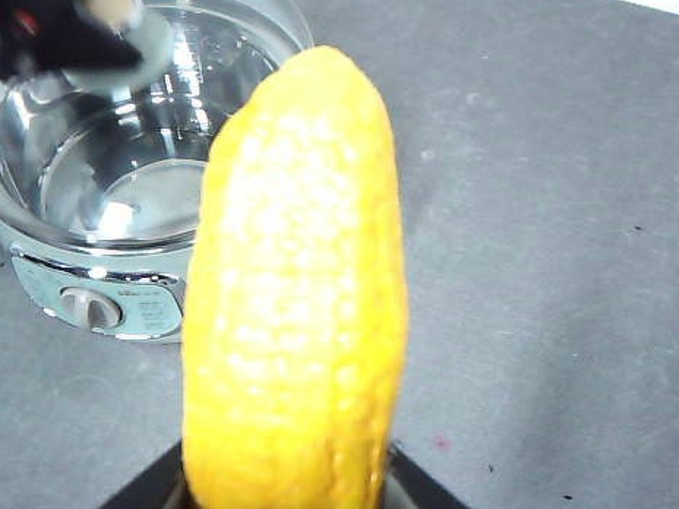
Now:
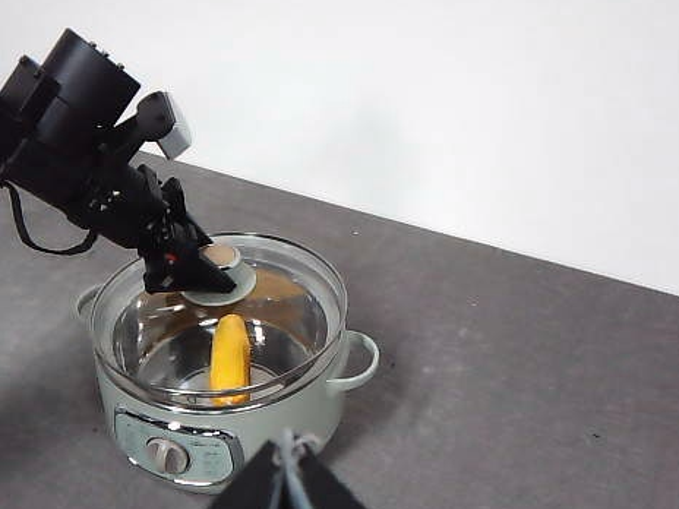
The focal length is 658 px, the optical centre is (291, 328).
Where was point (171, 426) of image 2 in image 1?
[92, 273]
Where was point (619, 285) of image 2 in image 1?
[670, 21]
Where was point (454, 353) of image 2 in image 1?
[461, 128]
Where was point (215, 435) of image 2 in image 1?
[152, 280]
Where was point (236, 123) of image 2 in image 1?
out of view
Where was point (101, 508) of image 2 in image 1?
[24, 367]
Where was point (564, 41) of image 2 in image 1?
out of view
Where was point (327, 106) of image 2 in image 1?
out of view
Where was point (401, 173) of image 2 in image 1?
out of view
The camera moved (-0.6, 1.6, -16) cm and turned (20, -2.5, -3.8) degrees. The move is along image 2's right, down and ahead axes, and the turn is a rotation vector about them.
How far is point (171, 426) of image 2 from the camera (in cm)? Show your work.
Same point in image 1: (92, 273)
Lens distortion: small
With the camera's turn undone = (92, 273) rotated by (-20, 2.5, 3.8) degrees = (114, 493)
Parallax in y = 493 - 426 = 67 px
Pixels from centre = 493 - 328 = 165 px
Depth = (focal length × move down - pixels from centre × move ahead) / parallax = (658 × 1.6 - 165 × (-16)) / 67 = (1052.8 - (-2640)) / 67 = 3692.8 / 67 = 55.1 cm
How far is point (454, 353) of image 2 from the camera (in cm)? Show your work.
Same point in image 1: (461, 128)
Lens distortion: small
With the camera's turn undone = (461, 128) rotated by (-20, 2.5, 3.8) degrees = (490, 375)
Parallax in x = 490 - 454 = 36 px
Pixels from centre = 490 - 291 = 199 px
Depth = (focal length × move right - pixels from centre × move ahead) / parallax = (658 × (-0.6) - 199 × (-16)) / 36 = (-394.8 - (-3184)) / 36 = 2789.2 / 36 = 77.5 cm
